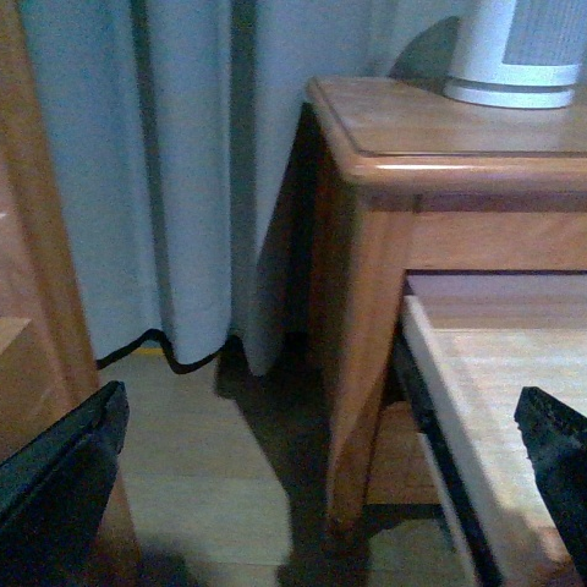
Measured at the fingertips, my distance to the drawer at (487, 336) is twenty-nine centimetres.
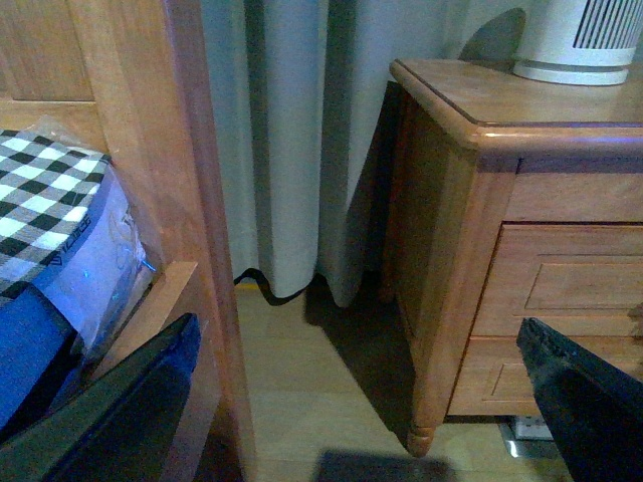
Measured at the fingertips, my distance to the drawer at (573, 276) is thirty-nine centimetres.
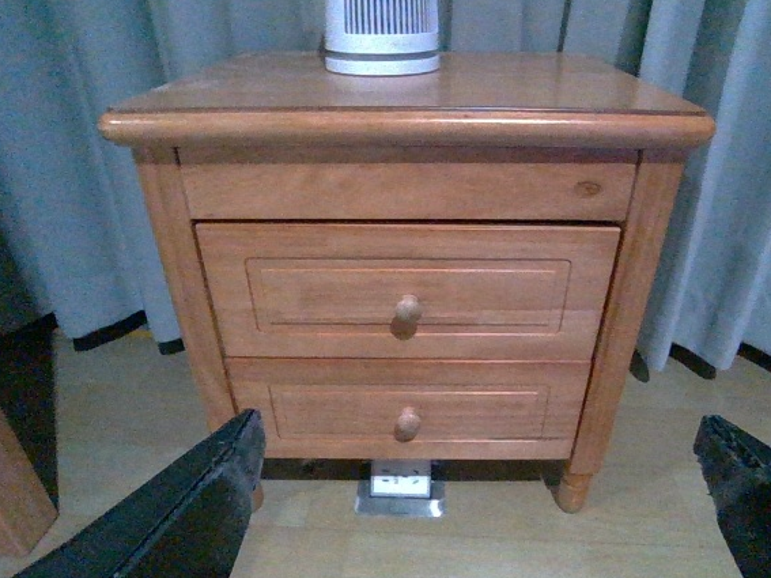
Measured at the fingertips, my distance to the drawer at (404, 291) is thirty-nine centimetres.
